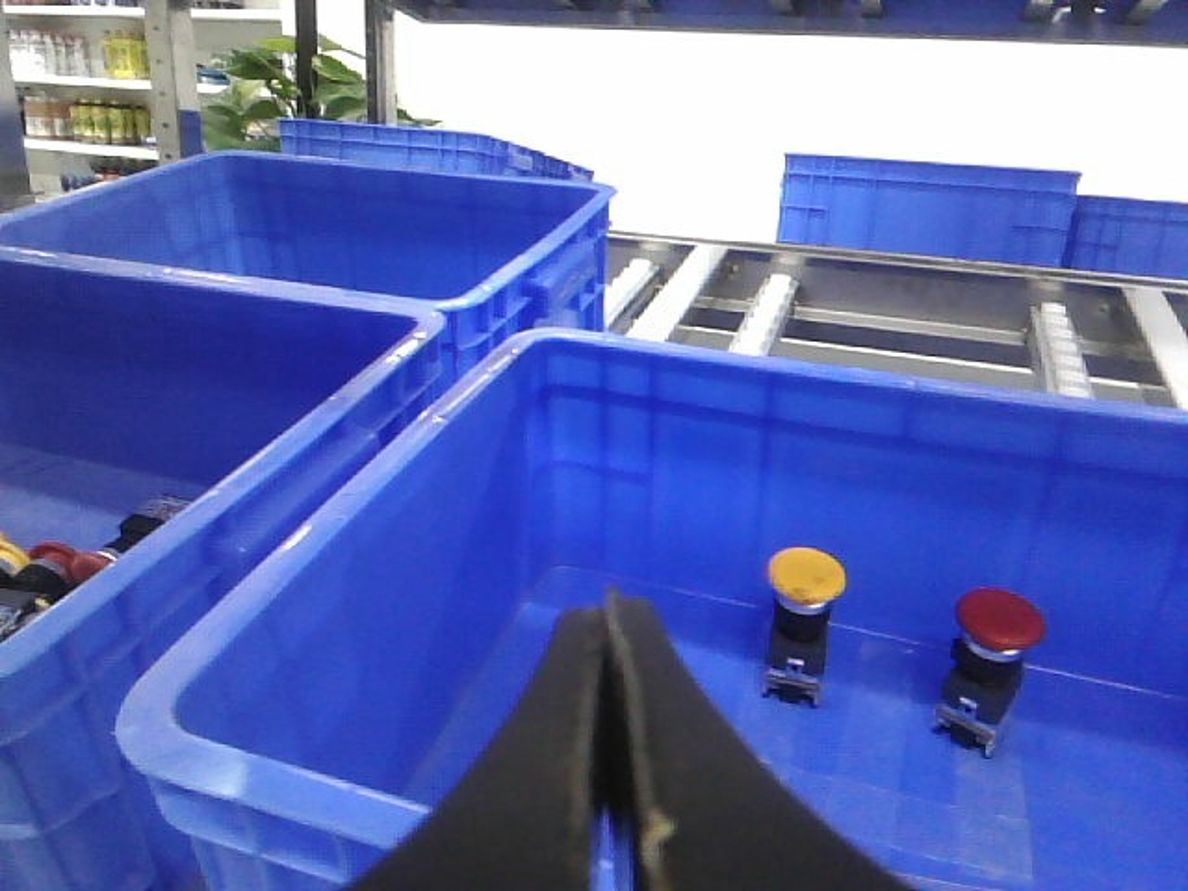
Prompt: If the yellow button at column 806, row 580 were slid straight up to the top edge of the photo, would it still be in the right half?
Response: yes

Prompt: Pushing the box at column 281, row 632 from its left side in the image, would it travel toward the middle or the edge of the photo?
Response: the middle

